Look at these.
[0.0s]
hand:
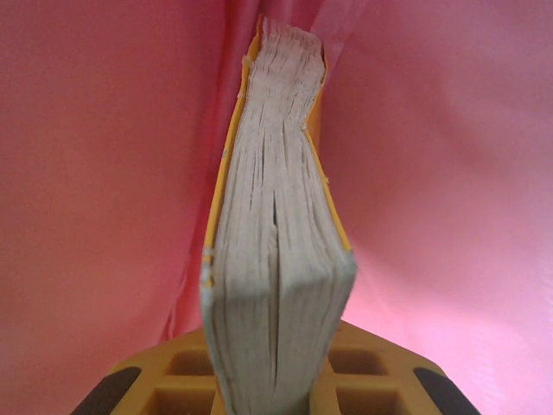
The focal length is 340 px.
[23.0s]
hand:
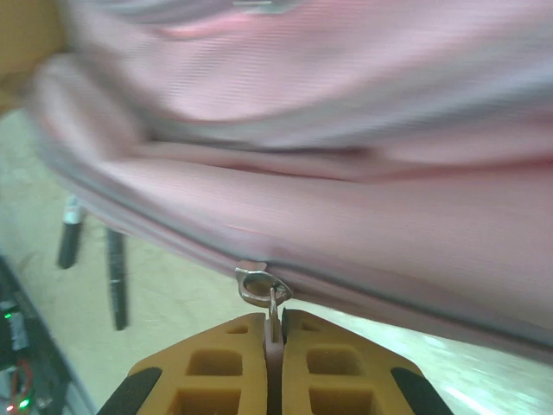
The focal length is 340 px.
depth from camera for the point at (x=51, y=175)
About 297 mm.
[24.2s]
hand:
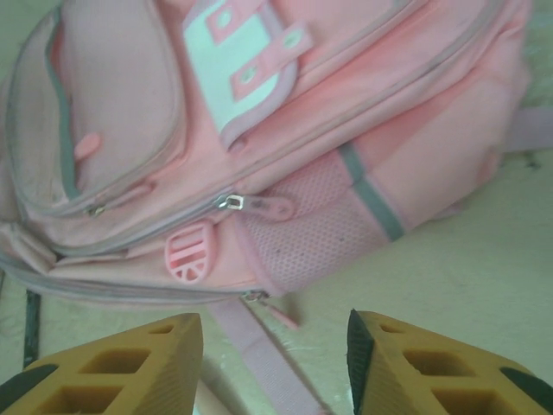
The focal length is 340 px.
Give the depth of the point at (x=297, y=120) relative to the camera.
About 195 mm.
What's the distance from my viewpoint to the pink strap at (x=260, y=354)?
About 235 mm.
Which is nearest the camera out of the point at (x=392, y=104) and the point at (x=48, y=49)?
The point at (x=392, y=104).
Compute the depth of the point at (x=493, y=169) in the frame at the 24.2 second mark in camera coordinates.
About 175 mm.
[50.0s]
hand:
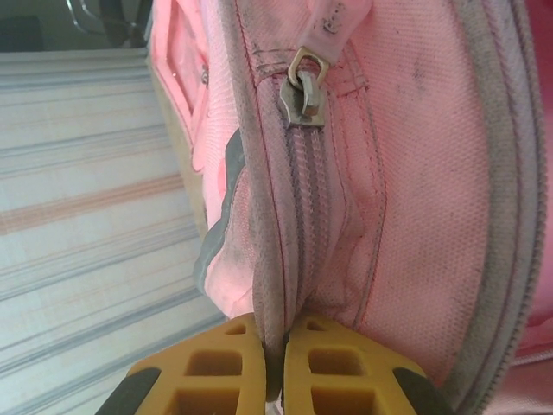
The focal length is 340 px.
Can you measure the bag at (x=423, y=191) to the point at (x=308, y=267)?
About 33 mm.
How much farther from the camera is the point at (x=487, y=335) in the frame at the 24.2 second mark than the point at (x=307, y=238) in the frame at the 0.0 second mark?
134 mm.
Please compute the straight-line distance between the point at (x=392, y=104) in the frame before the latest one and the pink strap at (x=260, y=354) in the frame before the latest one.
About 182 mm.
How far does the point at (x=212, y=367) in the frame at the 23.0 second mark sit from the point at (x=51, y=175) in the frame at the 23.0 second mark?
About 296 mm.
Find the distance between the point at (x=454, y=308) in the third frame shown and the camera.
About 196 mm.
